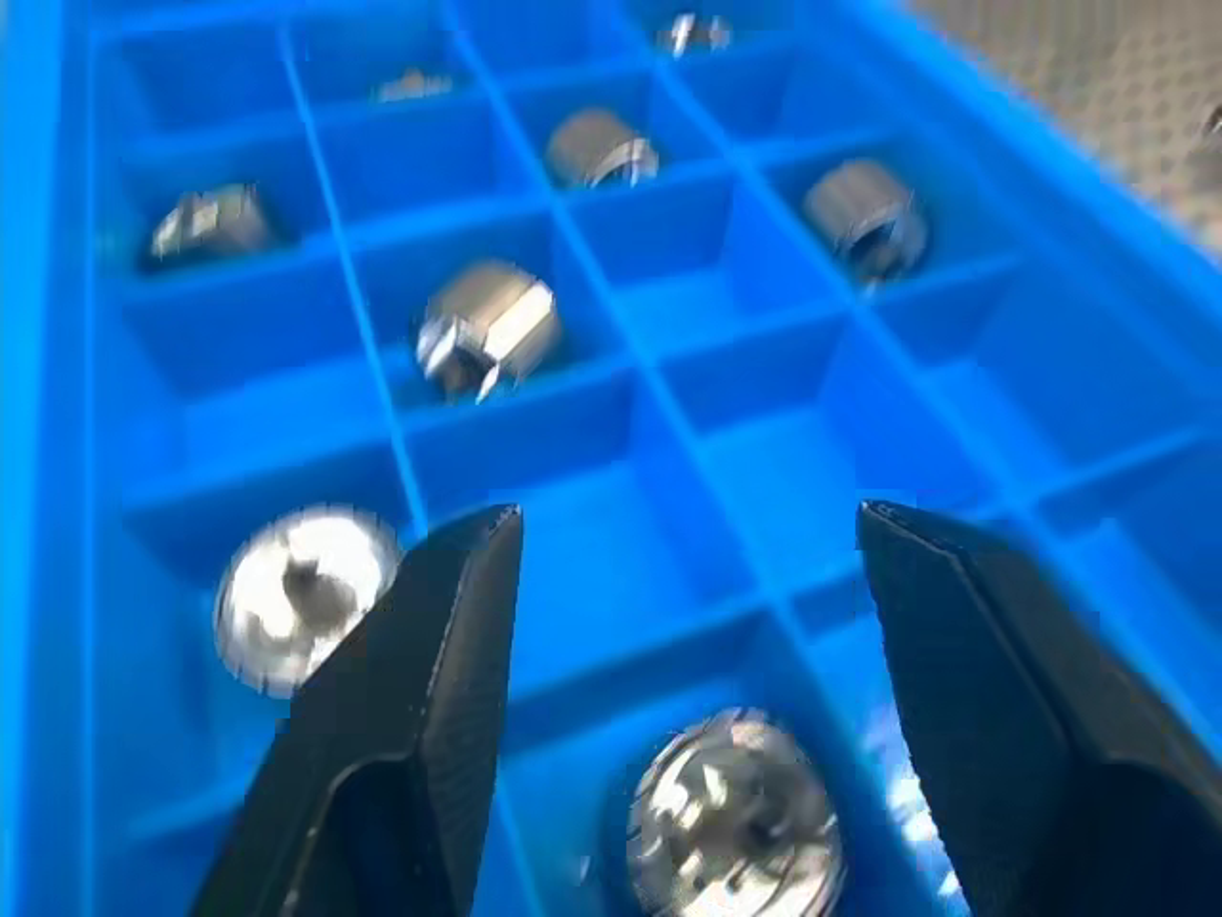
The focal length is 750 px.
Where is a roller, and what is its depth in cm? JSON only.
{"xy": [734, 830], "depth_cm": 11.6}
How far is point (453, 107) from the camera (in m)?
0.21
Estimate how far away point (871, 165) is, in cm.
20.2
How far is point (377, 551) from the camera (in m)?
0.14
